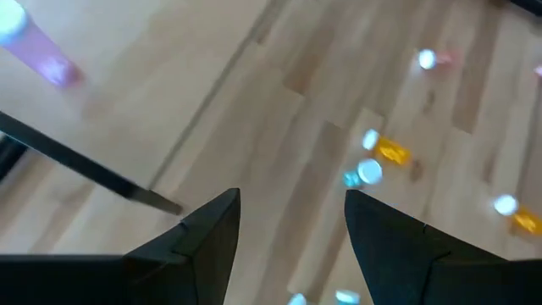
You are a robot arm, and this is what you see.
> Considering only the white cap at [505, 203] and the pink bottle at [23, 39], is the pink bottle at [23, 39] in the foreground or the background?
the foreground
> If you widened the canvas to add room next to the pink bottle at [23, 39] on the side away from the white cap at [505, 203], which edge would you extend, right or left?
left
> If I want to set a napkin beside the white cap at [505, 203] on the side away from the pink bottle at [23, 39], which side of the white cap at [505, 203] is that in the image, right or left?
right
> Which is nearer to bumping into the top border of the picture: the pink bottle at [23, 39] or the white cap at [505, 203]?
the pink bottle
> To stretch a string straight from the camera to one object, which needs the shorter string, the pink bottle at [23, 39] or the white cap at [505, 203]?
the pink bottle
